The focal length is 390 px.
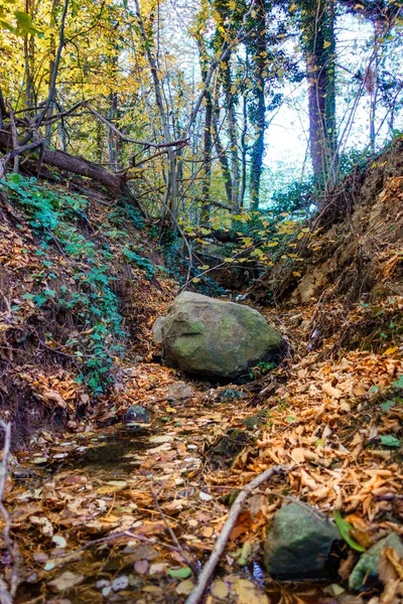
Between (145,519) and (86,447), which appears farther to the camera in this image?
(86,447)

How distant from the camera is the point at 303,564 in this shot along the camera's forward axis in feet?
4.80

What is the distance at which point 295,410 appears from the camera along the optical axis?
2740mm

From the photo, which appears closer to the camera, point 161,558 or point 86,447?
point 161,558

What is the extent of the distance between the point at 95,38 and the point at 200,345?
7279 mm

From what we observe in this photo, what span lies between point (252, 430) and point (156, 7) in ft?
25.7

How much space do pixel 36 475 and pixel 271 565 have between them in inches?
61.5

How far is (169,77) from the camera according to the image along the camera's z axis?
766cm

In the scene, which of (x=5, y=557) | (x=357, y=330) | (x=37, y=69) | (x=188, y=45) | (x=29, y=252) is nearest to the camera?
(x=5, y=557)

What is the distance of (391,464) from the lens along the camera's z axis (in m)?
1.76

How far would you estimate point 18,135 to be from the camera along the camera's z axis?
6109mm

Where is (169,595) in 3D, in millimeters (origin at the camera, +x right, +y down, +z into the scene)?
(-114, 1054, 1387)

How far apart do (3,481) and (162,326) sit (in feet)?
12.2

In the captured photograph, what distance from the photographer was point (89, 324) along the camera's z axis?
4043 millimetres

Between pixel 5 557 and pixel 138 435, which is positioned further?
pixel 138 435

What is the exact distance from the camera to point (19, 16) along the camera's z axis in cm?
217

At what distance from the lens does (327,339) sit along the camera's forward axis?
4113 mm

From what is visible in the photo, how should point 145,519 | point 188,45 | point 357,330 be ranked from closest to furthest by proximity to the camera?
1. point 145,519
2. point 357,330
3. point 188,45

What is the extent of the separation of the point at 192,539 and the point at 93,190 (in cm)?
675

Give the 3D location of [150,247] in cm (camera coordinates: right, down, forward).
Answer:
(-97, -104, 735)

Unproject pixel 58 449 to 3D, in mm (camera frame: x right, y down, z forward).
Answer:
(-1034, 1070, 2803)

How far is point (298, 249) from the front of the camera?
6.98m

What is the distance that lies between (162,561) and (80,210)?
523cm
